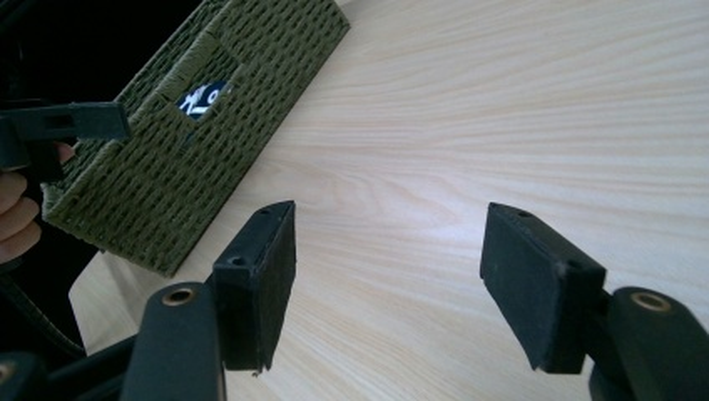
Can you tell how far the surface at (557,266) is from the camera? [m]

0.068 m, roughly.

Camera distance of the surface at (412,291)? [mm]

197 mm, roughly.

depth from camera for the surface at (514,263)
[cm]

I'd estimate 8.4 cm.

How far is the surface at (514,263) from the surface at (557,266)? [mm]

~16 mm

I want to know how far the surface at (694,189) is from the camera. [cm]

Looks like 14.5 cm.

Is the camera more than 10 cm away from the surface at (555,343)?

no

